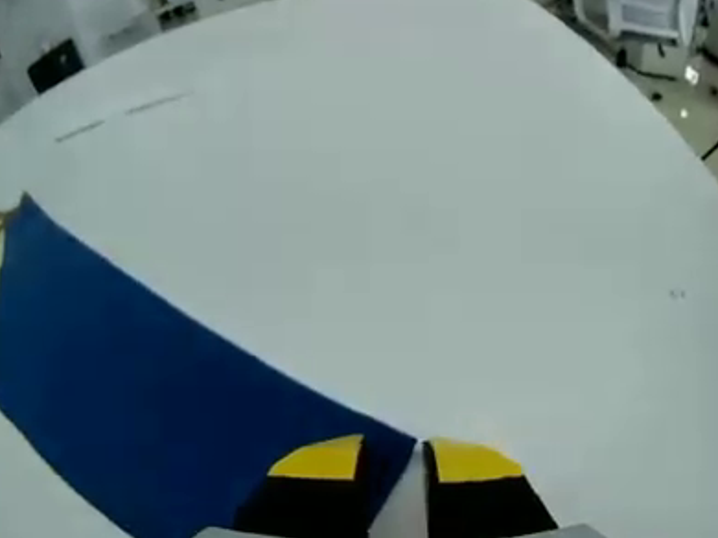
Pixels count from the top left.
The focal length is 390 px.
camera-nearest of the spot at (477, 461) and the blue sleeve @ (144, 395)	The spot at (477, 461)
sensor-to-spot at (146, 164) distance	0.298 m
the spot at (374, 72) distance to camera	0.328 m
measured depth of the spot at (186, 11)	2.909 m
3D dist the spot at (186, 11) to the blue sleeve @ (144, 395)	4.067 m
